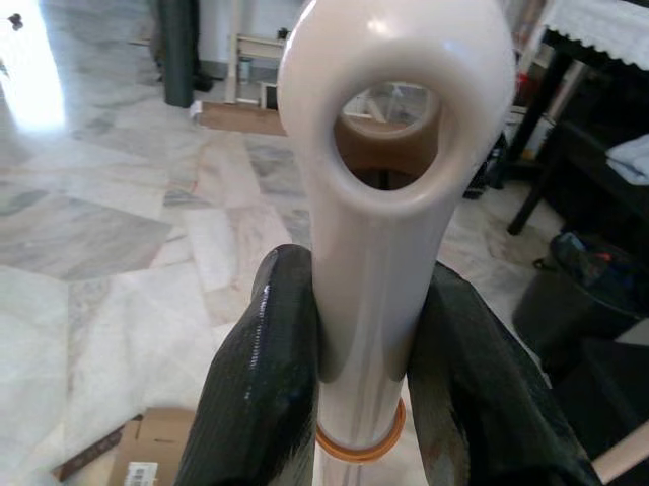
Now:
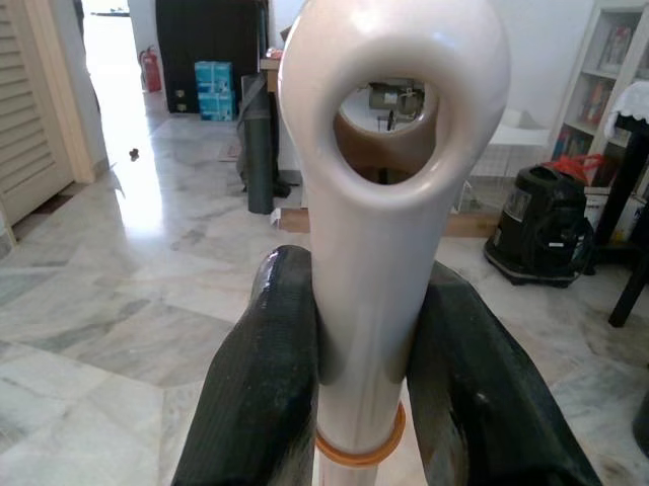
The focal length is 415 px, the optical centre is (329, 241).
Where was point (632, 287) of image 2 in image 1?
[530, 200]
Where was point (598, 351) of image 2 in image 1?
[496, 255]
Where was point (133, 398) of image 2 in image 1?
[33, 291]
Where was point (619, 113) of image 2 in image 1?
[547, 28]
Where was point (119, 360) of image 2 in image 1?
[13, 253]
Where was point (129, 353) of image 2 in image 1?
[26, 246]
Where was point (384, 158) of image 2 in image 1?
on the gripper
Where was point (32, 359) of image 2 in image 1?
out of view
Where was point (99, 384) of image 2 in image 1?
out of view
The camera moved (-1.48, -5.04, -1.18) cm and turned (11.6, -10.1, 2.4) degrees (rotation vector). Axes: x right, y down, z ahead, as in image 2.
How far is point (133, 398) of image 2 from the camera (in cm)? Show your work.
Same point in image 1: (33, 291)
Lens distortion: small
Without the rotation = (33, 291) rotated by (-11.6, 10.1, -2.4) degrees = (125, 380)
Parallax in y = 380 - 398 = -18 px
Pixels from centre = 380 - 241 = 139 px
Depth = (focal length × move down - pixels from centre × move ahead) / parallax = (415 × (-5.04) - 139 × (-1.18)) / (-18) = (-2091.6 - (-164.02)) / (-18) = -1927.58 / (-18) = 107.1 cm
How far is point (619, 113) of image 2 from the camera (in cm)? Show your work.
Same point in image 1: (547, 28)
Lens distortion: small
Without the rotation = (547, 28) rotated by (-11.6, 10.1, -2.4) degrees = (618, 98)
Parallax in y = 98 - 113 = -15 px
Pixels from centre = 98 - 241 = -143 px
Depth = (focal length × move down - pixels from centre × move ahead) / parallax = (415 × (-5.04) - (-143) × (-1.18)) / (-15) = (-2091.6 - 168.74) / (-15) = -2260.34 / (-15) = 150.7 cm
